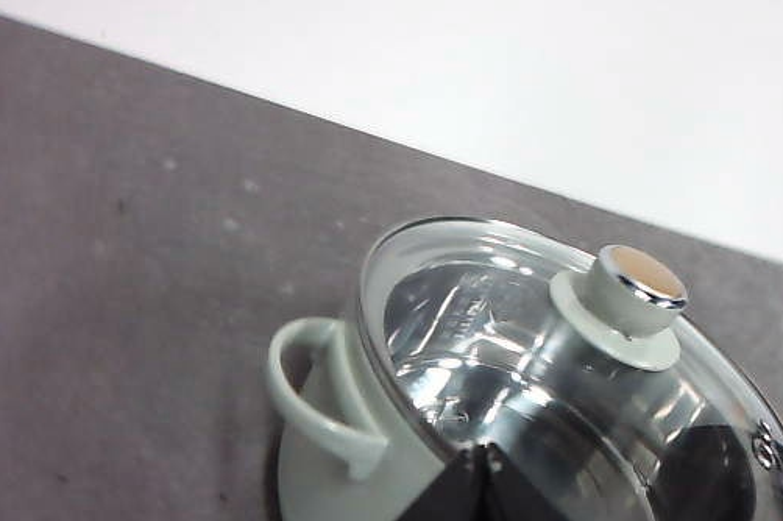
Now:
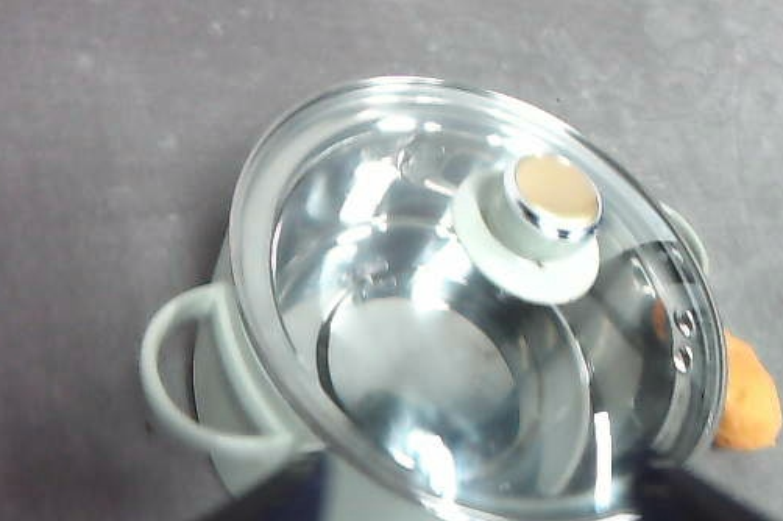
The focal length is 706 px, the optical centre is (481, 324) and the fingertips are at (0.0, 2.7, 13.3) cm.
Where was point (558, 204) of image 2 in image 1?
[649, 281]
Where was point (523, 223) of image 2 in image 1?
[618, 287]
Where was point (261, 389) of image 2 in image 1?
[366, 396]
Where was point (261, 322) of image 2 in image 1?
[375, 341]
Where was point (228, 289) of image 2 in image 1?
[351, 319]
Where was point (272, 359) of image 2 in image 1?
[382, 365]
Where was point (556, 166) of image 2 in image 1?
[645, 261]
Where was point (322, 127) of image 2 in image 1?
[441, 243]
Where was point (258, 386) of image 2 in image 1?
[364, 394]
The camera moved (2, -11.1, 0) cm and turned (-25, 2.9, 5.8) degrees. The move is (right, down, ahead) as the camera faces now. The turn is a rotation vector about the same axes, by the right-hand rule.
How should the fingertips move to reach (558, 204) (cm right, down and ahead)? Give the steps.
In image 1: (649, 281)
Lens distortion: small
Corrected for the turn = (649, 281) rotated by (25, -2.9, -5.8) degrees = (609, -74)
Disparity in y = -74 - 204 = -278 px
Pixels from centre = -74 - 324 = -398 px
Depth = (focal length · move down - pixels from centre · move ahead) / disparity = (706 · (-11.1) - (-398) · 0) / (-278) = (-7836.6 - 0) / (-278) = -7836.6 / (-278) = 28.2 cm
Right of the camera = (x - centre x) · depth / focal length = (558 - 481) · 28.2 / 706 = 3.1 cm
Down from the camera = (y - centre y) · depth / focal length = (204 - 324) · 28.2 / 706 = -4.8 cm
Offset = (right, down, depth) - fingertips = (3.1, -4.8, 28.2) - (0.0, 2.7, 13.3) = (3.1, -7.5, 14.9) cm
Between the fingers? no
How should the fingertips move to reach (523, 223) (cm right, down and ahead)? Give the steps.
In image 1: (618, 287)
Lens distortion: small
Corrected for the turn = (618, 287) rotated by (25, -2.9, -5.8) degrees = (575, -64)
Disparity in y = -64 - 223 = -287 px
Pixels from centre = -64 - 324 = -388 px
Depth = (focal length · move down - pixels from centre · move ahead) / disparity = (706 · (-11.1) - (-388) · 0) / (-287) = (-7836.6 - 0) / (-287) = -7836.6 / (-287) = 27.3 cm
Right of the camera = (x - centre x) · depth / focal length = (523 - 481) · 27.3 / 706 = 1.6 cm
Down from the camera = (y - centre y) · depth / focal length = (223 - 324) · 27.3 / 706 = -3.9 cm
Offset = (right, down, depth) - fingertips = (1.6, -3.9, 27.3) - (0.0, 2.7, 13.3) = (1.6, -6.6, 14.0) cm
Between the fingers? no
